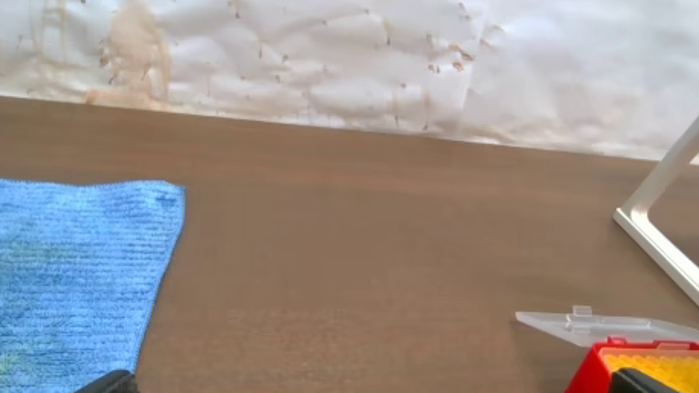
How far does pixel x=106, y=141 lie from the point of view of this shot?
50.4 centimetres
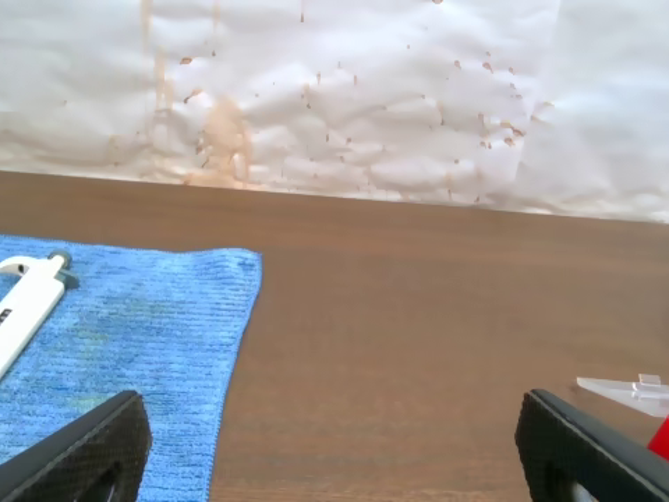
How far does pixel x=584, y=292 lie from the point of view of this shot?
46.7 centimetres
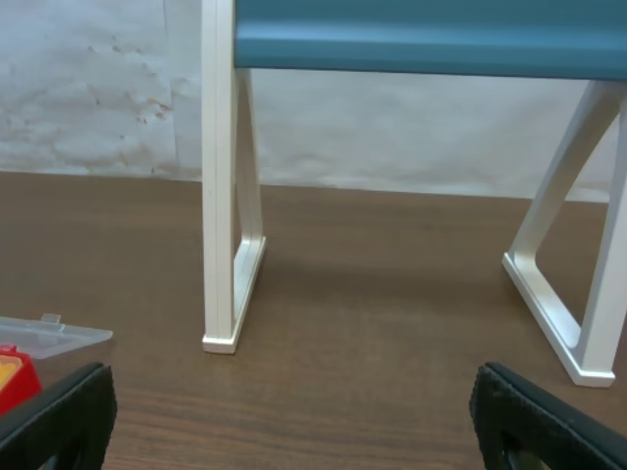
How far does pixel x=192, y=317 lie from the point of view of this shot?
37.3 centimetres
